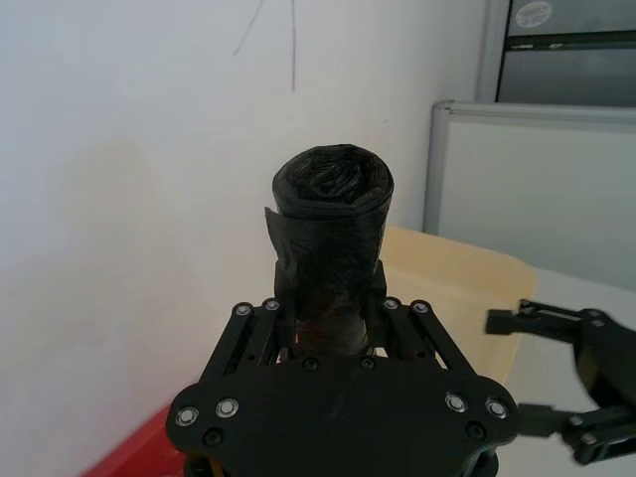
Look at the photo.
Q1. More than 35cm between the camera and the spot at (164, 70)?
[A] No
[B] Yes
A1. A

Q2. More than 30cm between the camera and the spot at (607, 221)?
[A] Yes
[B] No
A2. A

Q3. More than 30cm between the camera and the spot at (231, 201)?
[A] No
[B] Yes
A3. B

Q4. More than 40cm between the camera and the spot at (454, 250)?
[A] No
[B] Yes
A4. B

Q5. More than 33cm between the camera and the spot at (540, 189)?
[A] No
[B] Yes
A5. B

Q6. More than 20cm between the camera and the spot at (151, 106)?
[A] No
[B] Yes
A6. B

